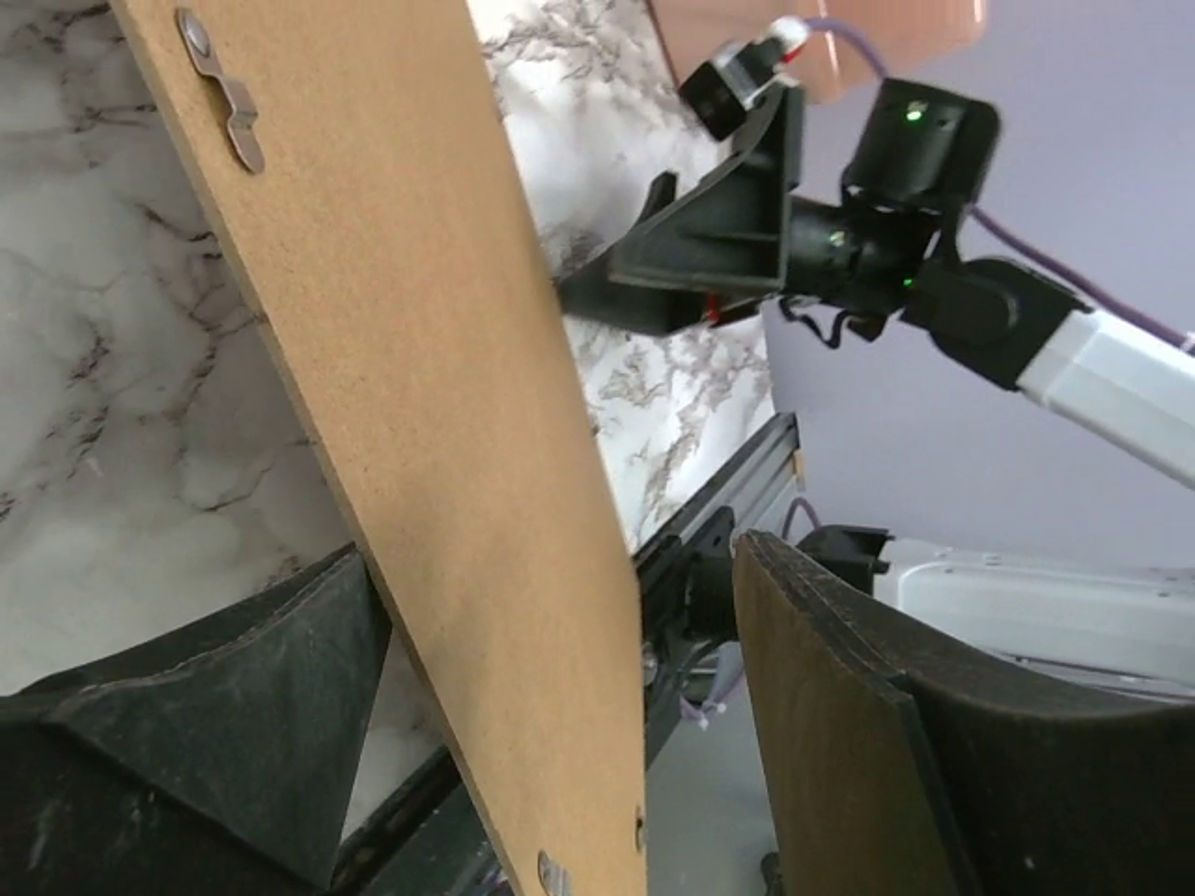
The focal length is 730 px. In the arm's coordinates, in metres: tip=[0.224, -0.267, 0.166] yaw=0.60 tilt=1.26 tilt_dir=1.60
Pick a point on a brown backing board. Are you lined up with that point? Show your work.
Brown backing board: at (383, 247)
Where the gripper would land if lowered straight down: (445, 543)
Offset right in the image ≈ -0.007 m
Offset up in the image ≈ 0.069 m
Image right, in the arm's axes = (cos(yaw), sin(yaw)) = (cos(0.60), sin(0.60)) = (0.825, 0.565)
Image up, in the arm's axes = (-sin(yaw), cos(yaw)) = (-0.565, 0.825)
Move = offset right · image right + offset up · image up = -0.007 · (0.825, 0.565) + 0.069 · (-0.565, 0.825) = (-0.045, 0.053) m
New position = tip + move = (0.224, -0.267) + (-0.045, 0.053) = (0.179, -0.214) m
Distance to move = √((-0.045)² + 0.053²) = 0.070 m
Lined up (within 0.02 m)? 0.070 ≥ 0.02, so no
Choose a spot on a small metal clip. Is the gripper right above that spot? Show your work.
Small metal clip: at (243, 111)
Where the gripper would land if lowered straight down: (445, 543)
Offset right in the image ≈ -0.055 m
Offset up in the image ≈ 0.075 m
Image right, in the arm's axes = (cos(yaw), sin(yaw)) = (cos(0.60), sin(0.60)) = (0.825, 0.565)
Image up, in the arm's axes = (-sin(yaw), cos(yaw)) = (-0.565, 0.825)
Move = offset right · image right + offset up · image up = -0.055 · (0.825, 0.565) + 0.075 · (-0.565, 0.825) = (-0.088, 0.031) m
New position = tip + move = (0.224, -0.267) + (-0.088, 0.031) = (0.136, -0.236) m
Distance to move = √((-0.088)² + 0.031²) = 0.093 m
Lined up (within 0.02 m)? 0.093 ≥ 0.02, so no
